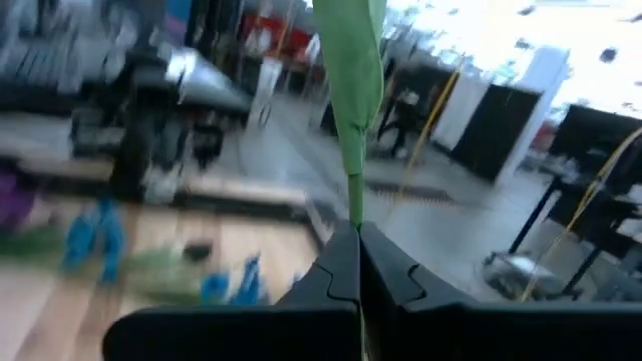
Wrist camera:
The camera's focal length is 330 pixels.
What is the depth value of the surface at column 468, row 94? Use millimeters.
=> Depth: 5454 millimeters.
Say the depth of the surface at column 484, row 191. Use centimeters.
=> Estimated at 525.9 centimeters.
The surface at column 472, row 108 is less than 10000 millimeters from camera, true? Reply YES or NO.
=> YES
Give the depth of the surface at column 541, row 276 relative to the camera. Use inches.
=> 114.2 inches.
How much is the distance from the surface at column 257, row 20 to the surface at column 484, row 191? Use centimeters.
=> I'd say 441.3 centimeters.
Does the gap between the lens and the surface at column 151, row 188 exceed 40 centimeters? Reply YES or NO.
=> YES
